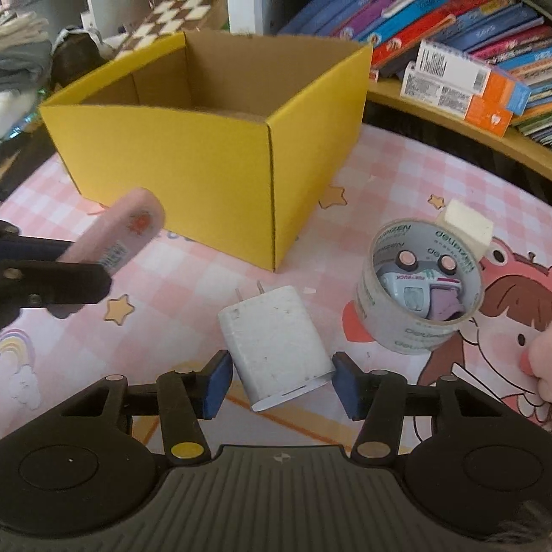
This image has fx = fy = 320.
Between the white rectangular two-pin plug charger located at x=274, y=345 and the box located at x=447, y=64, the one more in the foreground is the white rectangular two-pin plug charger.
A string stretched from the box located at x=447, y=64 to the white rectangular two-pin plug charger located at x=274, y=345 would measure 36 centimeters.
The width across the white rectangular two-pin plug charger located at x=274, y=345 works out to 4 centimeters.
